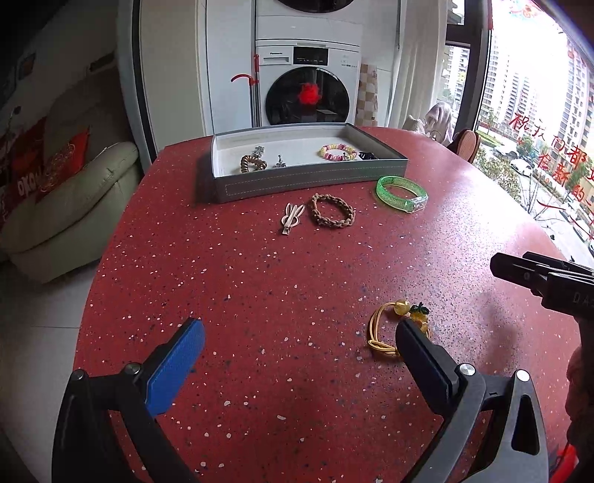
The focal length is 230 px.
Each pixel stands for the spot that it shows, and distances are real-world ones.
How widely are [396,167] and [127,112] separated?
3.665 ft

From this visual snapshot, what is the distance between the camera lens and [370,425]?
11.0 cm

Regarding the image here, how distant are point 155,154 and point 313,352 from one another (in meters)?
1.130

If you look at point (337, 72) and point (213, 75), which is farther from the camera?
point (337, 72)

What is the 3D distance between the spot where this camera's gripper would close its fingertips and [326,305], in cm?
4.9

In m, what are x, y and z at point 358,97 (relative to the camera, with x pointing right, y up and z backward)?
(0.370, 0.978, -1.155)

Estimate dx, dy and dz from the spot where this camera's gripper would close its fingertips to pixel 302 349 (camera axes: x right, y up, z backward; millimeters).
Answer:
(2, -31, -19)

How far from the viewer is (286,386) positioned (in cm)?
13.1

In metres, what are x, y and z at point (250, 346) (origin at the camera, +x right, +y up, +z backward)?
(-0.034, -0.065, -0.150)

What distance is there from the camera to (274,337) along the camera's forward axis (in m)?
0.155

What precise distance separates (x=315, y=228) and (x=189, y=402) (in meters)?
0.196

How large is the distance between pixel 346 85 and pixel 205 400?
1.447 meters

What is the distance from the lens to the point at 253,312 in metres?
0.169

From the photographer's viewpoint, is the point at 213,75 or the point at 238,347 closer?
the point at 238,347

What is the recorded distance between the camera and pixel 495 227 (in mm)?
259

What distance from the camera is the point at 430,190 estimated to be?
1.032ft

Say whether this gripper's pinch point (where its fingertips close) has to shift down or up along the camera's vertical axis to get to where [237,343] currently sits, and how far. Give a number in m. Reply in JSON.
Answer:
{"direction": "down", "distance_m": 0.029}

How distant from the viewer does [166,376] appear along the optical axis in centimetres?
6.6

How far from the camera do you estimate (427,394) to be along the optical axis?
0.067 meters

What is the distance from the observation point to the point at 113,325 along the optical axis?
5.87 inches

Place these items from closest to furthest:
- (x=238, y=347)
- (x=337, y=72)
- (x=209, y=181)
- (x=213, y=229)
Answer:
(x=238, y=347) < (x=213, y=229) < (x=209, y=181) < (x=337, y=72)

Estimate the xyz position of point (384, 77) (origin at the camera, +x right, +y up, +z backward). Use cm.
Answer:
(58.1, 120.3, -113.8)

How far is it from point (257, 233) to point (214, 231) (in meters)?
0.048

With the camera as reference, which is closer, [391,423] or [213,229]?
[391,423]

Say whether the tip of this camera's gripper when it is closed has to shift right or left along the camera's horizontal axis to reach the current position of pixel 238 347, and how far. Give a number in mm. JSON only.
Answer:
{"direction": "left", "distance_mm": 43}

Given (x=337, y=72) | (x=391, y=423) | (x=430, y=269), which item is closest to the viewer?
(x=391, y=423)

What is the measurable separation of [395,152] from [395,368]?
1.075ft
